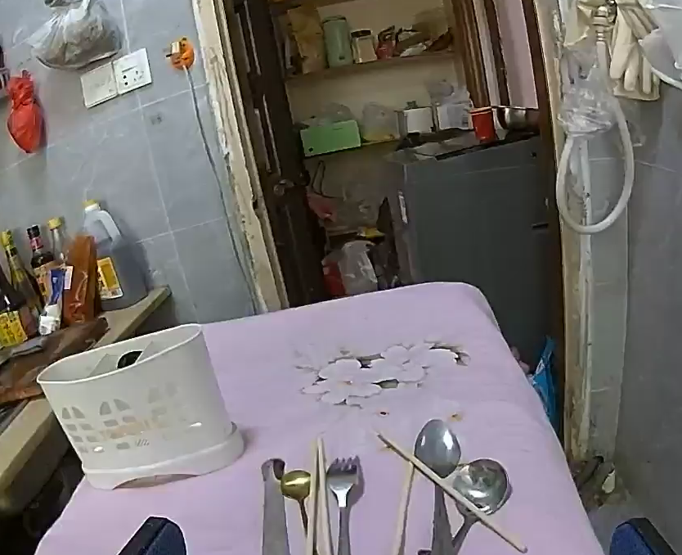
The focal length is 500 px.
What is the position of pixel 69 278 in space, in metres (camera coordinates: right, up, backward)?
(-0.601, 0.023, -1.000)

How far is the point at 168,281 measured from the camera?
1.135 metres

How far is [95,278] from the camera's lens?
1026mm

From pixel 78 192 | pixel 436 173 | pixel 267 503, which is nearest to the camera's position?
pixel 267 503

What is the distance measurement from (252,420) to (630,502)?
3.641 feet

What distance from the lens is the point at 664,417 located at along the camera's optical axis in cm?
90.3

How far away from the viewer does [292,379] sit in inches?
23.10

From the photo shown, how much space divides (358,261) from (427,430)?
1.641 m

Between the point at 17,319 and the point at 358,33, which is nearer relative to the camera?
the point at 17,319

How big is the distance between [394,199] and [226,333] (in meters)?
1.086

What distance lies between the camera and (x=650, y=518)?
96.4 cm

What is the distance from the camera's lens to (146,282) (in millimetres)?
1137

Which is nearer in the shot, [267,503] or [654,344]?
[267,503]

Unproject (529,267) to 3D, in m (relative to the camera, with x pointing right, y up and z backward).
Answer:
(0.573, 0.045, -1.472)

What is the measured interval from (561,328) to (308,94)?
1.628m

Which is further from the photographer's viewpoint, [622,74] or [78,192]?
[78,192]

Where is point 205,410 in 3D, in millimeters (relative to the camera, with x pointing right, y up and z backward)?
(-126, -117, -439)

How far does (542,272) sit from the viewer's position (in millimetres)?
1475

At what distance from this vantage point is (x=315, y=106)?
229.3 cm

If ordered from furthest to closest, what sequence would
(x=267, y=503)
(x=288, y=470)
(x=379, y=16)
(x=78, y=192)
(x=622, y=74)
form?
1. (x=379, y=16)
2. (x=78, y=192)
3. (x=622, y=74)
4. (x=288, y=470)
5. (x=267, y=503)

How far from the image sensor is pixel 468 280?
1484 millimetres

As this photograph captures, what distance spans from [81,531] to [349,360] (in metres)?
0.363

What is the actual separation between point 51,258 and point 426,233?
3.336ft
